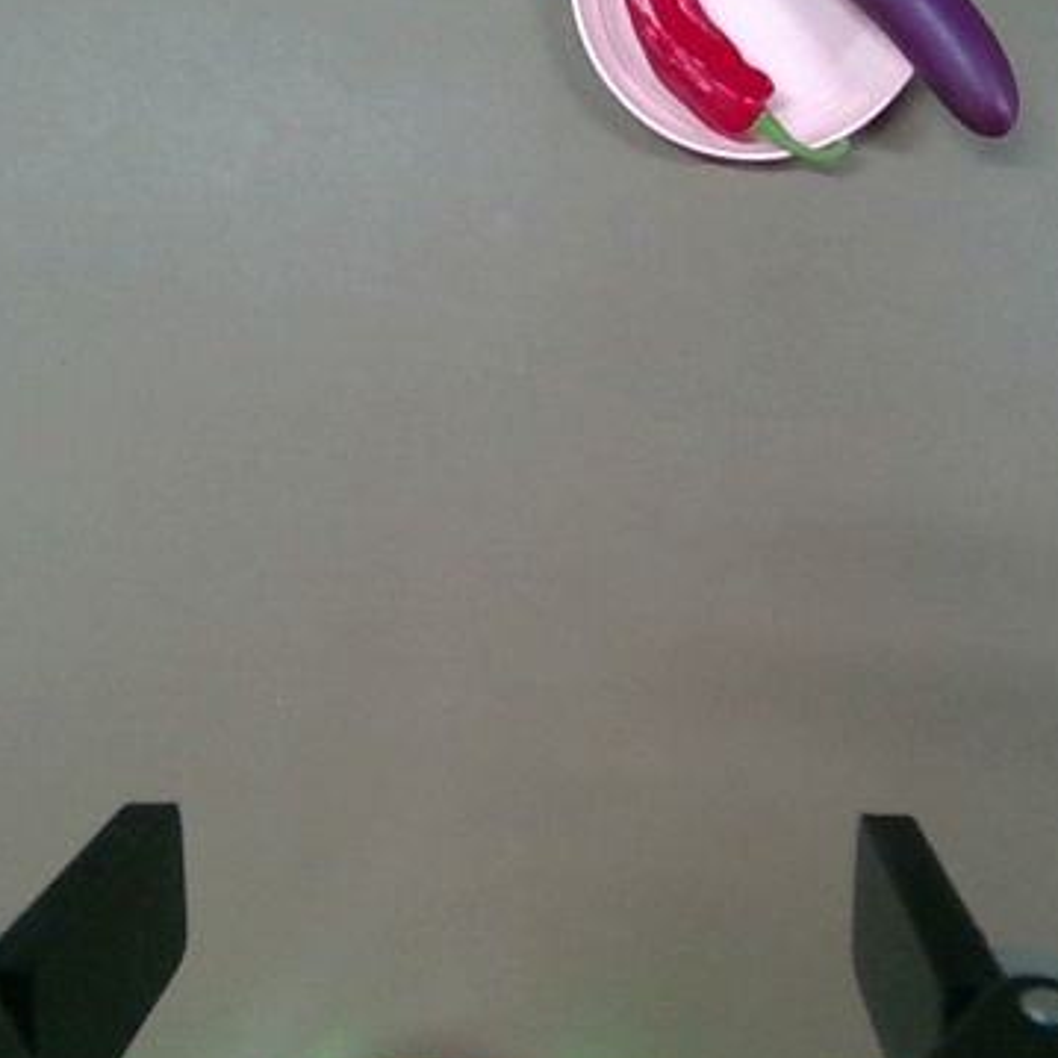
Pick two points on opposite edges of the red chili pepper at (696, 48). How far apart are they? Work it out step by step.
True span ≈ 4.0 cm
Opposite edges: (661, 77), (720, 29)
Span in pixels = sqrt((720 - 661)^2 + (77 - 29)^2) = 76 px
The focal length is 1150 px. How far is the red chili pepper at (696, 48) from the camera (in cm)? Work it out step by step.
Distance from the camera = focal length * true span / span in pixels = 1150 * 4.0 / 76 = 60.5 cm
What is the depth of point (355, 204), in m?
0.645
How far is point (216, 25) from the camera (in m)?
0.633
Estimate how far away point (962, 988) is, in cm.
11.4
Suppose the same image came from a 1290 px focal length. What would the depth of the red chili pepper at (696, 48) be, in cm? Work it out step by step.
Distance from the camera = focal length * true span / span in pixels = 1290 * 4.0 / 76 = 67.9 cm
